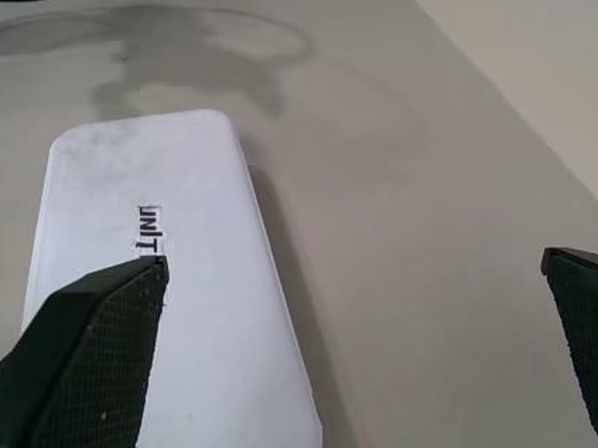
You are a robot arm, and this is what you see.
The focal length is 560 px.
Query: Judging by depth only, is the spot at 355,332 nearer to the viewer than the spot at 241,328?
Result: No.
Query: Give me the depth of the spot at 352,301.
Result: Approx. 20.9 cm.
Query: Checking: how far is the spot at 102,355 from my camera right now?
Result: Approx. 7.2 cm.
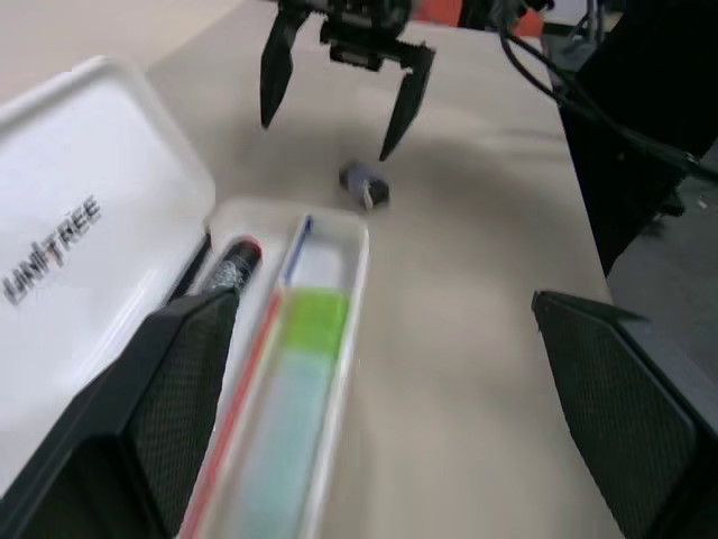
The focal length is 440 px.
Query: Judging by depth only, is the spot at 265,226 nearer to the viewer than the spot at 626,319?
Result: No.
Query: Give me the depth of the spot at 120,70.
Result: Approx. 19.1 cm.
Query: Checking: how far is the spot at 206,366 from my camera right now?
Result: Approx. 8.2 cm.
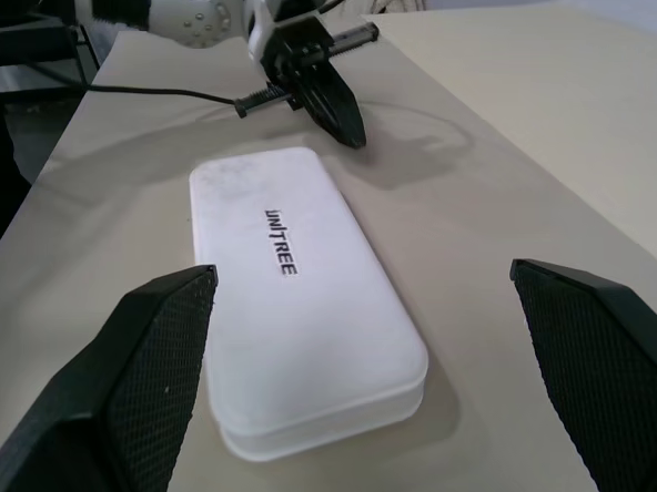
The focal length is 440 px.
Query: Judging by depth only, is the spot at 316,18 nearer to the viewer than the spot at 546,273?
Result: No.
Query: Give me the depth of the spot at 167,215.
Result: Approx. 26.5 cm.
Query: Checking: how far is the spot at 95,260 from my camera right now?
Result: Approx. 23.5 cm.
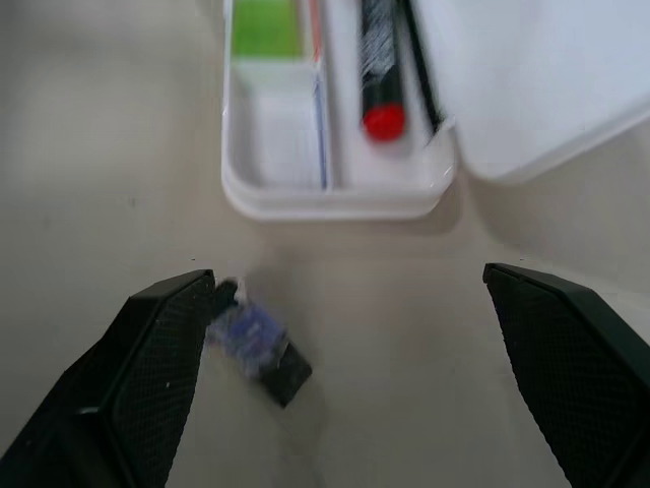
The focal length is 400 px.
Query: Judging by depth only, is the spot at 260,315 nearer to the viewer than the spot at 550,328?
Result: No.
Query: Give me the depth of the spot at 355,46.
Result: Approx. 16.3 cm.
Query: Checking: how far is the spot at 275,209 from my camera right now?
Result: Approx. 12.1 cm.
